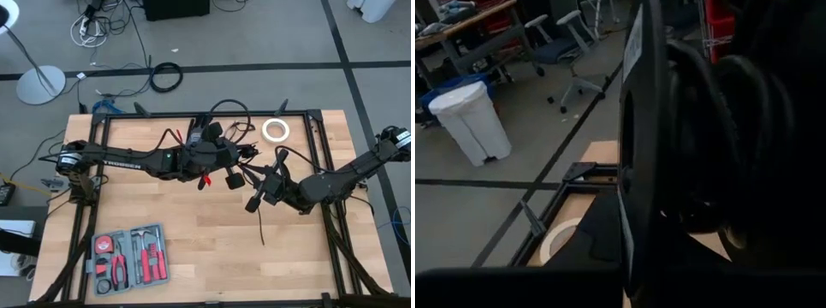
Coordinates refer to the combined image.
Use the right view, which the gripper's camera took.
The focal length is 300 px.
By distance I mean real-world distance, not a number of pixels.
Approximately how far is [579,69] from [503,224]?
7.717 feet

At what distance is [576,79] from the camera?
3089mm

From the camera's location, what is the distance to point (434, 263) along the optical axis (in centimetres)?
169.6

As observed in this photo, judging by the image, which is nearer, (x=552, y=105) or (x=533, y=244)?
(x=533, y=244)

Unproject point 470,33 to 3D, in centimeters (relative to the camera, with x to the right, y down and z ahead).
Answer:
(-168.0, -135.5, 323.7)

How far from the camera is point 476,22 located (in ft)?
10.249

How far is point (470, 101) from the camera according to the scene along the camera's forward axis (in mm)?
2140

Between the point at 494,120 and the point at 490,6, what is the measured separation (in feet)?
5.538

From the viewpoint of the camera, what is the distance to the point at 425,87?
328.6 centimetres

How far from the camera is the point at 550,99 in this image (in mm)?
3239

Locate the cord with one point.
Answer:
(686,142)

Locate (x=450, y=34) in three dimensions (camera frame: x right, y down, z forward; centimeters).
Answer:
(-167.2, -117.7, 281.2)

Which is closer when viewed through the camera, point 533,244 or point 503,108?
point 533,244

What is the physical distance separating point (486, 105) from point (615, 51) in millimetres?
2039

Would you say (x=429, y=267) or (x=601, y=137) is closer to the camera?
(x=429, y=267)

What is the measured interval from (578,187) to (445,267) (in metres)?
1.499

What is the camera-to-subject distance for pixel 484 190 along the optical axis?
217.7cm

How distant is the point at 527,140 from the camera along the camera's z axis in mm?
2630
